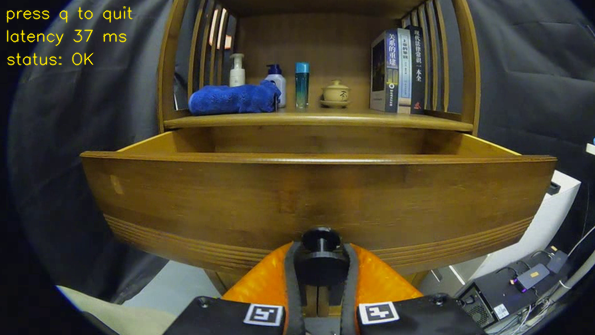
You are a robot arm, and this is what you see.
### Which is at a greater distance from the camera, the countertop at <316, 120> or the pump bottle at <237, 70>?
The pump bottle sits farther back.

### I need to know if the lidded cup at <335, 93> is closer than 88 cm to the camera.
yes

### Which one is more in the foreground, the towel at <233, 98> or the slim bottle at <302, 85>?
It looks like the towel is nearer.

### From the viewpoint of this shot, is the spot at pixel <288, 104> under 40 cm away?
no

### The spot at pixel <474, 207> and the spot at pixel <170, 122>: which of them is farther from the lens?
The spot at pixel <170, 122> is further away.

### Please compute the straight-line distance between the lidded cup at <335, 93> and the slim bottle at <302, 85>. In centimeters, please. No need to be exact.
Straight line: 9 cm.

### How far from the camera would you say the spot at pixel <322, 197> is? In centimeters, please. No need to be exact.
Depth: 14 cm.

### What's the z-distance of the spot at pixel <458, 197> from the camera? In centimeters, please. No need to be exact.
Roughly 13 cm from the viewpoint.

